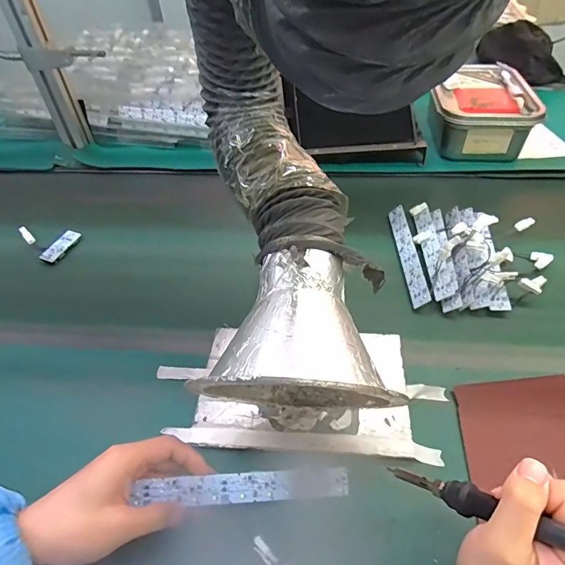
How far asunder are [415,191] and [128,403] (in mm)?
542

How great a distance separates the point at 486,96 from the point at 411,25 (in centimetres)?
74.1

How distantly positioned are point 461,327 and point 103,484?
42.0cm

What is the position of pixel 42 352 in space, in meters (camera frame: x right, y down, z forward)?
(-0.303, 0.088, 0.523)

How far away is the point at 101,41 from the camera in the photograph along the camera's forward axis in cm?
99.5

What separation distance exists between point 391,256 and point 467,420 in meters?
0.245

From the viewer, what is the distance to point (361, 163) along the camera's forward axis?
0.742m

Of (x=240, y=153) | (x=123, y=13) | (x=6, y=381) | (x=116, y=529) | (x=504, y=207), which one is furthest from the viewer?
(x=123, y=13)

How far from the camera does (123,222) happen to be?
2.743 ft

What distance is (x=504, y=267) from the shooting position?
55.9cm

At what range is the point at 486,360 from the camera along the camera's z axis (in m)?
0.468

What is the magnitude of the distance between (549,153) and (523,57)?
1.195 ft

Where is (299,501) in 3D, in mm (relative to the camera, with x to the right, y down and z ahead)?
(15, 196, 371)

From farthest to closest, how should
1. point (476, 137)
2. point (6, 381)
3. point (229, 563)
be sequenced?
point (476, 137), point (6, 381), point (229, 563)

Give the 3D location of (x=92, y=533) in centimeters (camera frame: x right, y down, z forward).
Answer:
(-13.7, 18.2, 30.0)

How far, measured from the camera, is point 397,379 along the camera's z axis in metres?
0.444

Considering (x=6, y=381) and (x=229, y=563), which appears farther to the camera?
(x=6, y=381)

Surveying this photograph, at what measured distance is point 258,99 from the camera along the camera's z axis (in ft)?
1.321

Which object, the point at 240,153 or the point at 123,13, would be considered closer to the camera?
the point at 240,153

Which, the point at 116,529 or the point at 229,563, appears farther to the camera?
the point at 229,563

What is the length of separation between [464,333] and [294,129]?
0.421m

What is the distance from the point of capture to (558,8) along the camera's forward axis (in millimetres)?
2024

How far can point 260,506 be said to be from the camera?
0.366m
